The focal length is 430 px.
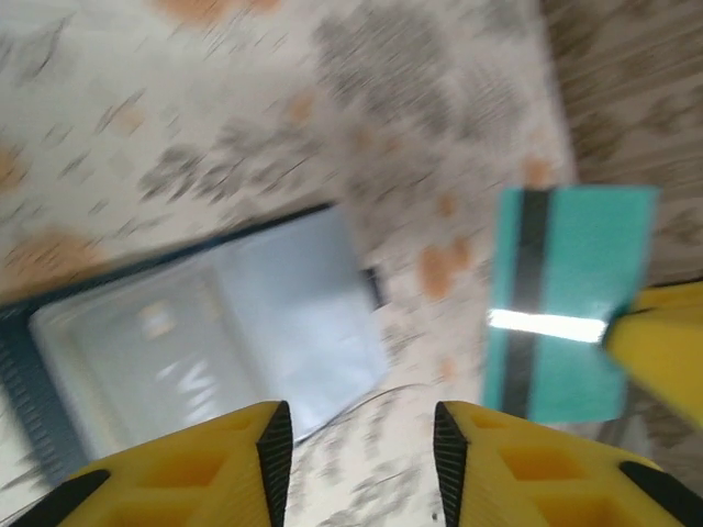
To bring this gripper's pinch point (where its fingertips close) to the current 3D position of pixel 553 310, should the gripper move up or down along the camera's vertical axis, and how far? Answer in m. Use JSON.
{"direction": "up", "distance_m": 0.019}

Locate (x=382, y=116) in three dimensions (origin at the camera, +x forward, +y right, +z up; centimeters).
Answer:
(28.0, 1.8, 9.6)

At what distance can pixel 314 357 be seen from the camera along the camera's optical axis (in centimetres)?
20.3

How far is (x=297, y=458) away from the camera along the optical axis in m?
0.201

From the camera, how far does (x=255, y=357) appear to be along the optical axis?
0.181 metres

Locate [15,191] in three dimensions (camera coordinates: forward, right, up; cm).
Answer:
(13.8, -11.1, 2.4)

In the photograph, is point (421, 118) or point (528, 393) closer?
point (528, 393)

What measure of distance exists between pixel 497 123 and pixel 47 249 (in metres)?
0.374

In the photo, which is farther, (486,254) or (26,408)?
(486,254)

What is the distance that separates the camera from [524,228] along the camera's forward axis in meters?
0.140

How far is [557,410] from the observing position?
0.153 metres

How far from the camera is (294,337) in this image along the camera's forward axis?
0.196 meters

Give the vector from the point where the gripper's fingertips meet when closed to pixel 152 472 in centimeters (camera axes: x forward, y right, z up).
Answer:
(-3.0, -3.2, 0.3)

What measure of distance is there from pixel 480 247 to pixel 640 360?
0.212 m

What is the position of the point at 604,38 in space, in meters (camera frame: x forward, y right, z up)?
(0.539, 0.318, 0.287)

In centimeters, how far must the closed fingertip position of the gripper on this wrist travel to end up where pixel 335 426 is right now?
13.6

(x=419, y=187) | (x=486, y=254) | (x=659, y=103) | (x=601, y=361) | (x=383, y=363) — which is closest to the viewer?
(x=601, y=361)

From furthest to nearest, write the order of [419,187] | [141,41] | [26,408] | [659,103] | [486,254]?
[659,103] > [486,254] > [419,187] > [141,41] > [26,408]

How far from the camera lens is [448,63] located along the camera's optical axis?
35.1cm

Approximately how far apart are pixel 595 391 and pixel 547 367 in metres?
0.021

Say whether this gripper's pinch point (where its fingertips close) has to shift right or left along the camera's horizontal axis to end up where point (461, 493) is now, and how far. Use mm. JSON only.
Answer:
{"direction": "right", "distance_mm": 17}

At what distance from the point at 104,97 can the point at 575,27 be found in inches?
23.83

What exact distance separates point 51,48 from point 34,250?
73 mm

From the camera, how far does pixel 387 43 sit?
0.294 meters

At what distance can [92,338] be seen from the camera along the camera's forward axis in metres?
0.140

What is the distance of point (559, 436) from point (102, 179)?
0.165 m

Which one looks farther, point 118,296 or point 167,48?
point 167,48
